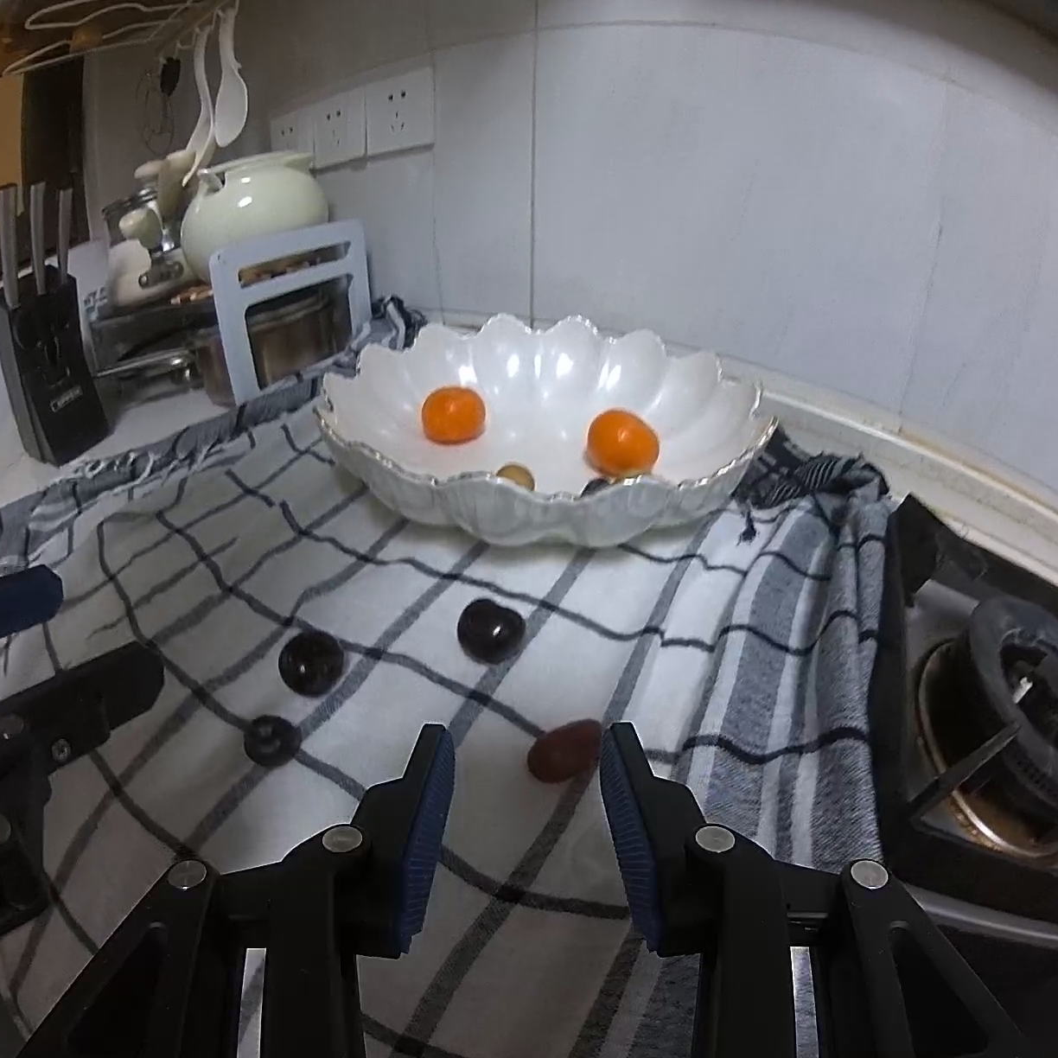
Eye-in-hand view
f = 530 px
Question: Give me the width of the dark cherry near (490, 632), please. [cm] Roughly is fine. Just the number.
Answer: 3

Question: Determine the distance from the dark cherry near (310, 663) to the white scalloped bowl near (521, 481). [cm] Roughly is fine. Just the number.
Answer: 15

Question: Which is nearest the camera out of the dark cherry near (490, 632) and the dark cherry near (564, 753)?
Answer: dark cherry near (564, 753)

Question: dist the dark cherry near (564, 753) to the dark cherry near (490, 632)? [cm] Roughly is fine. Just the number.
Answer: 6

